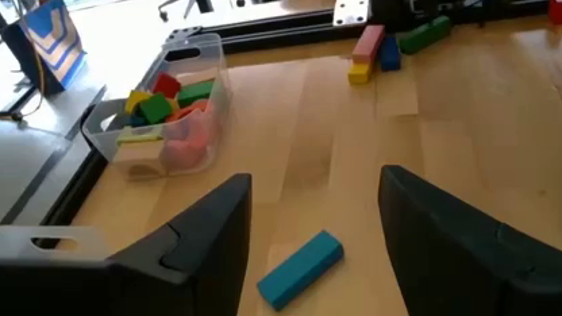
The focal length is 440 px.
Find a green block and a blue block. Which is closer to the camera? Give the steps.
Green block: pixel (434, 31), depth ≈ 57.9 cm
Blue block: pixel (319, 254), depth ≈ 36.3 cm
Depths: 36.3 < 57.9
Answer: blue block
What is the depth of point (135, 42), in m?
3.097
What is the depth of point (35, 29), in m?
2.696
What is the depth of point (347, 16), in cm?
66.2
